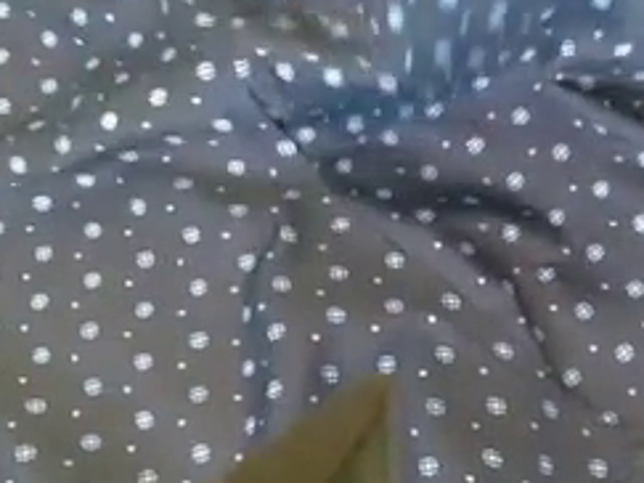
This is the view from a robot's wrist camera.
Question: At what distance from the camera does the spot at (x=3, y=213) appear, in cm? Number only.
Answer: 25.6

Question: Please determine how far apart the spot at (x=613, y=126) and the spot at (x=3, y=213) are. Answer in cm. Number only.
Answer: 17.1

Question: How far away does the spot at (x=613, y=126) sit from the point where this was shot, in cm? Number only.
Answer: 22.8

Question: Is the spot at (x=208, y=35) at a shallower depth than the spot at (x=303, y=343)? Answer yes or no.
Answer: No

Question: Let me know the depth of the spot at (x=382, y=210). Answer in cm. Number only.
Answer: 23.7

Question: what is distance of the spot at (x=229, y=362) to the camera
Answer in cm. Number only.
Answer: 22.9

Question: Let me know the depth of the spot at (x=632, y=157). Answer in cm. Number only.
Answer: 22.4

